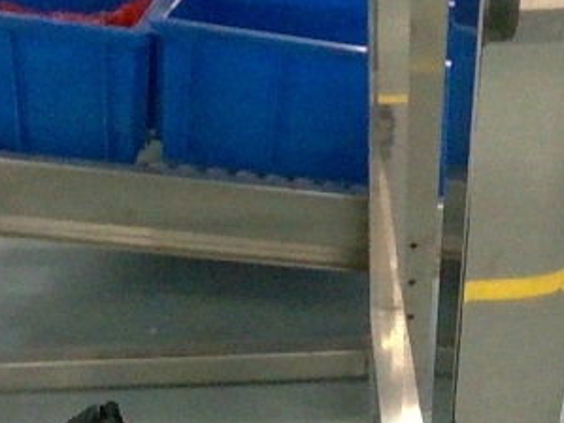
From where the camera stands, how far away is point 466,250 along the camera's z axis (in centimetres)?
21.3

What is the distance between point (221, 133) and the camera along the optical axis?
3.041 ft

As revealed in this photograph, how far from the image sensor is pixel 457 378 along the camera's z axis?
0.234 metres

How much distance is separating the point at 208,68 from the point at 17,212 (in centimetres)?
28.1

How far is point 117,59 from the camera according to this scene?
2.868 feet

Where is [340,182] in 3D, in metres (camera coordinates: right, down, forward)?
(0.074, -0.036, 0.942)

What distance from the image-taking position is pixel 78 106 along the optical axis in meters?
0.907

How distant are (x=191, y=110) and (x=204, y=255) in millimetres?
176

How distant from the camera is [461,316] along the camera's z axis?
223 millimetres

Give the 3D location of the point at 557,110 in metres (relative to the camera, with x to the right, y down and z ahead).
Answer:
(0.072, -0.026, 0.191)

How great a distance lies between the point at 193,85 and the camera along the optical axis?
0.896m

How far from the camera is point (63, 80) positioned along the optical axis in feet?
2.924

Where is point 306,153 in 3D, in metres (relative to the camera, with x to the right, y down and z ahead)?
(0.032, -0.071, 0.937)

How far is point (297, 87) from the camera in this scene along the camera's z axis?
893 mm
